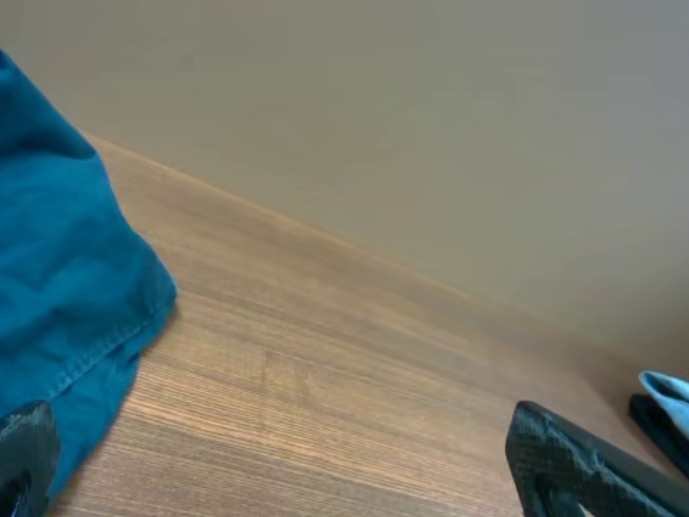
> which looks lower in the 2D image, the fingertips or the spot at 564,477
the spot at 564,477
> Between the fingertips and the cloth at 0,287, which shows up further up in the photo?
the cloth at 0,287
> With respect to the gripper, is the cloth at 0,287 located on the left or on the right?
left
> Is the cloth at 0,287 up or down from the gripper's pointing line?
down
